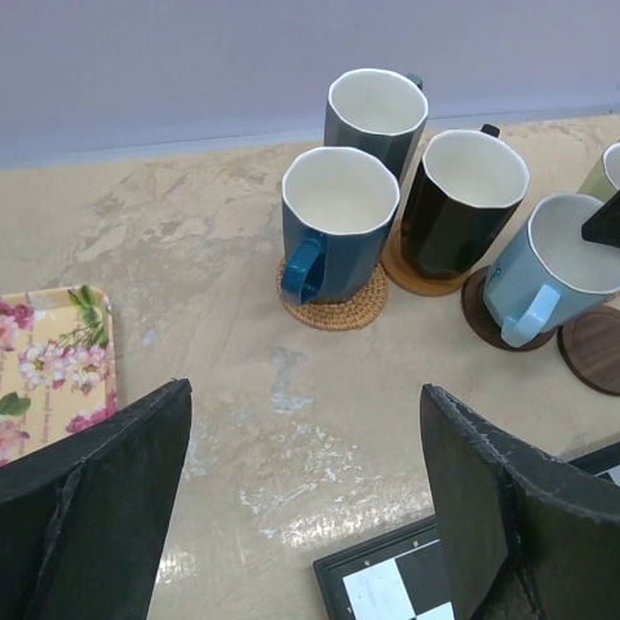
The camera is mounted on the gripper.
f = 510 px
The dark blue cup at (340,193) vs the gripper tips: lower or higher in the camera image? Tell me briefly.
In the camera image, the dark blue cup at (340,193) appears higher than the gripper tips.

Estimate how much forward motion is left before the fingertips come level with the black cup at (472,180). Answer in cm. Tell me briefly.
About 26 cm.

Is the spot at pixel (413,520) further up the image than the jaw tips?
No.

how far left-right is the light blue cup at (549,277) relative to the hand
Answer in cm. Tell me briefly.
It comes to 16 cm to the right.

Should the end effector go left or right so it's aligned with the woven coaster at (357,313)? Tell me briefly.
My answer: right.

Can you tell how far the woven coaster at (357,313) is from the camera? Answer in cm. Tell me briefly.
It's 44 cm away.

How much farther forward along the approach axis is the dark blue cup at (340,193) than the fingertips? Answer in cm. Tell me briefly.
Still 23 cm.

